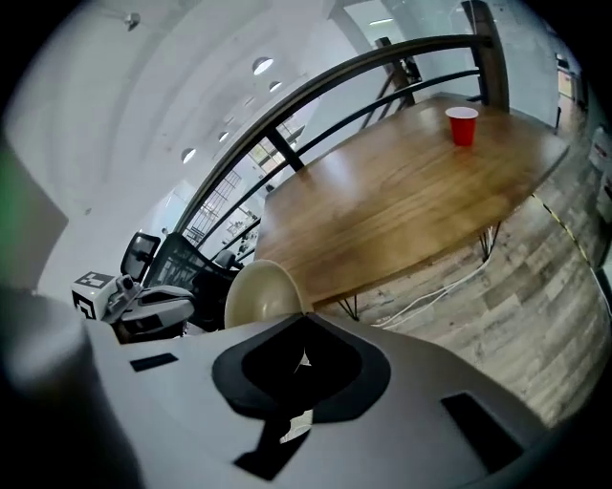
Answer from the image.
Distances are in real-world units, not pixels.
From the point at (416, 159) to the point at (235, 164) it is 76.9 cm.
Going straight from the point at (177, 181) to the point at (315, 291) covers 555.0 cm.
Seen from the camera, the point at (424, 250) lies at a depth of 18.3 cm.
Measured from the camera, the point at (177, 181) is 345.6 cm away.
